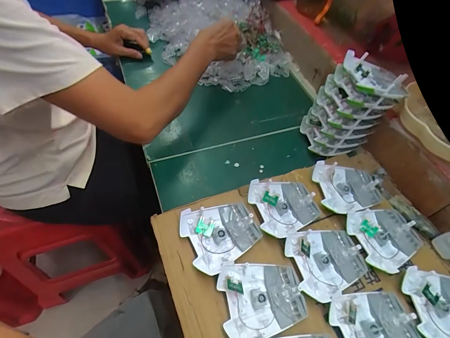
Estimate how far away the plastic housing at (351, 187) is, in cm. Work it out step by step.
Edges: (312, 180), (382, 197)
Actual span ≈ 12.7 cm
Span in the image = √((382 - 312)² + (197 - 180)²) = 72 px
Focal length ≈ 270 px
Depth = focal length × actual span / span in the image = 270 × 12.7 / 72 = 47.6 cm
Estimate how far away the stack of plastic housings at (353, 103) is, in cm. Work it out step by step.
Edges: (381, 67), (313, 152)
Actual span ≈ 20.0 cm
Span in the image = √((381 - 313)² + (152 - 67)²) = 109 px
Depth = focal length × actual span / span in the image = 270 × 20.0 / 109 = 49.5 cm
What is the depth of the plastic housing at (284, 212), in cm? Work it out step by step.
Edges: (249, 203), (316, 203)
Actual span ≈ 11.0 cm
Span in the image = 316 - 249 = 67 px
Depth = focal length × actual span / span in the image = 270 × 11.0 / 67 = 44.3 cm
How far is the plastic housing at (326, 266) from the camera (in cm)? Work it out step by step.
Edges: (285, 255), (362, 256)
Actual span ≈ 11.4 cm
Span in the image = √((362 - 285)² + (256 - 255)²) = 77 px
Depth = focal length × actual span / span in the image = 270 × 11.4 / 77 = 40.0 cm
